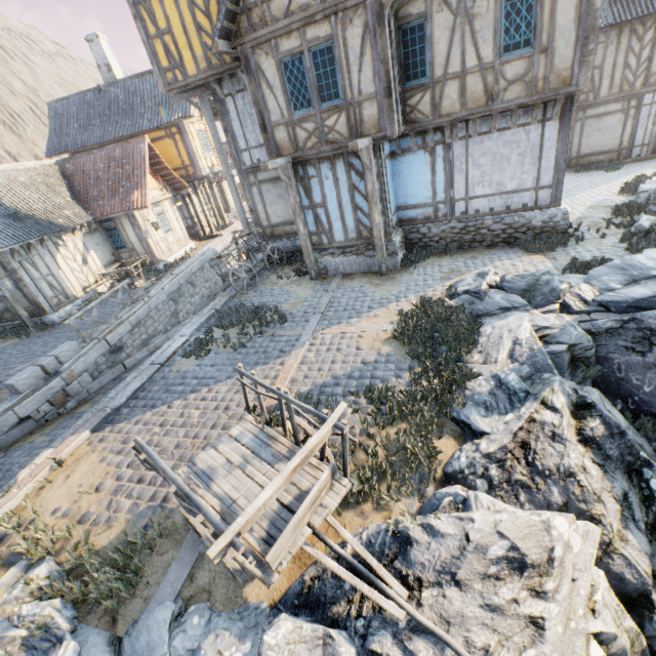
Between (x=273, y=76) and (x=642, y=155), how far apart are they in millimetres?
18915

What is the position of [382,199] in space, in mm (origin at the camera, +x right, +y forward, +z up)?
(1707, 10211, 4005)

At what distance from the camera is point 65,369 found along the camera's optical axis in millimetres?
10109

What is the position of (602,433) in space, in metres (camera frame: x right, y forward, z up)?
(3.82, 4.57, -1.47)

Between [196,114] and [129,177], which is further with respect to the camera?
[196,114]

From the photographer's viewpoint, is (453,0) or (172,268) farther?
(172,268)

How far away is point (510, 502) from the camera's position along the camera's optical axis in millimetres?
4164

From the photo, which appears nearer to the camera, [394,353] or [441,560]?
[441,560]

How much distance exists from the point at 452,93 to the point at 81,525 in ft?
41.7

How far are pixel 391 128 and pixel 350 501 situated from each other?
30.0ft

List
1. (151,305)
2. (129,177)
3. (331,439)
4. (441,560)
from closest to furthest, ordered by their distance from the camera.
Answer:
(441,560), (331,439), (151,305), (129,177)

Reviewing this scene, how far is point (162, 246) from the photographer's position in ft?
61.5

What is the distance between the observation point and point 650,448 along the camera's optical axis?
224 inches

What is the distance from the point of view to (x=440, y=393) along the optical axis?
5762 mm

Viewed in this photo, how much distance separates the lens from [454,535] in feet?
11.1

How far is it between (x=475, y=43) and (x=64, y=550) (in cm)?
1352

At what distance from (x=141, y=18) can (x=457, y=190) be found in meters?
11.8

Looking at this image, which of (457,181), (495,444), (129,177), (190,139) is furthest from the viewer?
(190,139)

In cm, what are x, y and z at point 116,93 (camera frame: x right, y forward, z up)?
(-1300, 2014, 1438)

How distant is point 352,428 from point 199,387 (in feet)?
13.3

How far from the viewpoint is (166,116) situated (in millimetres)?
13164

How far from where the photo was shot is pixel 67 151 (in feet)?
66.1

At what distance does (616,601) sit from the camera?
360cm
